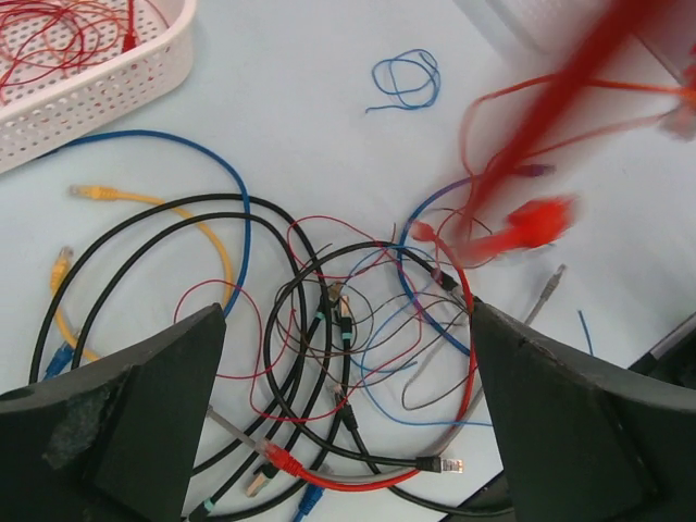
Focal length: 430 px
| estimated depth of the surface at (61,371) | 38.1 centimeters. |
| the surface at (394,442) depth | 39.7 centimeters. |
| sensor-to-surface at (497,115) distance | 51.6 centimeters. |
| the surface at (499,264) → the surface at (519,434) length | 37.5 centimeters. |
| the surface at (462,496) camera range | 39.1 centimeters. |
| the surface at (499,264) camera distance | 46.0 centimeters. |
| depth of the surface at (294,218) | 44.9 centimeters. |
